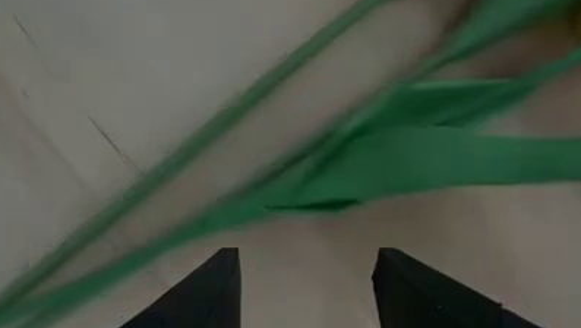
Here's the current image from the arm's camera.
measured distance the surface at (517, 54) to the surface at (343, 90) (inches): 2.0
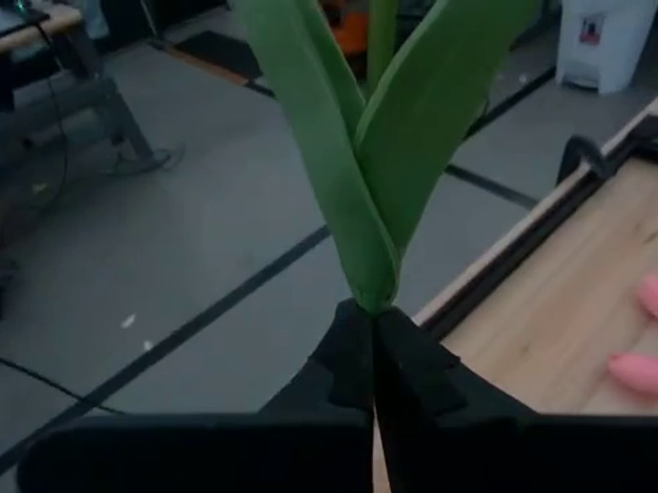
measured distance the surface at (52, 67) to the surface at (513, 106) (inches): 95.5
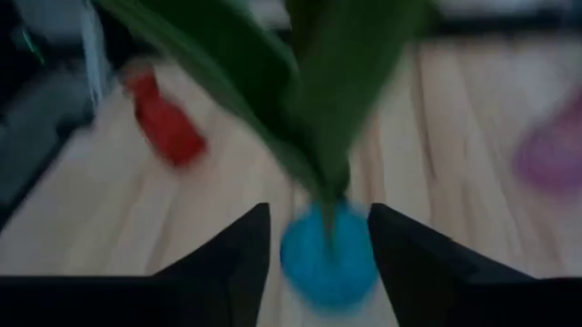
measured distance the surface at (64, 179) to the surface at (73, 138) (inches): 3.0
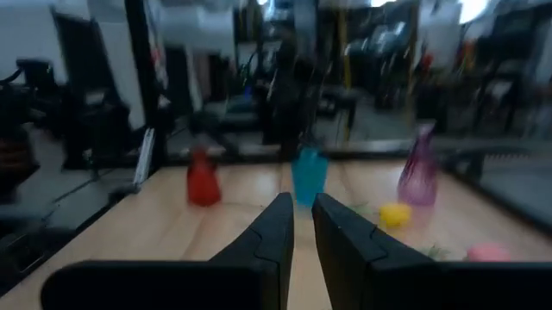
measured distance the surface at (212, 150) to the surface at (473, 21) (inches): 182.4
